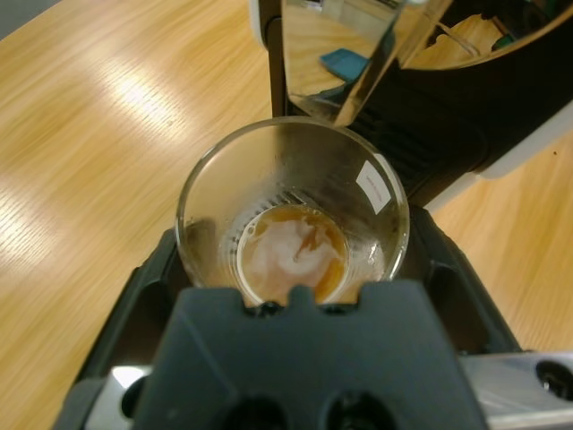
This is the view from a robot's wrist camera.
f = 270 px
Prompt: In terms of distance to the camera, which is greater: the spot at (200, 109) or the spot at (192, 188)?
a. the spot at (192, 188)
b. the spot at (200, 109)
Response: b.

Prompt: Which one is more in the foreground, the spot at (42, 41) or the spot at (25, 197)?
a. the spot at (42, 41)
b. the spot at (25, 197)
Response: b.

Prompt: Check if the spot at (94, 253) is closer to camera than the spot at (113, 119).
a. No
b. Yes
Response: b.

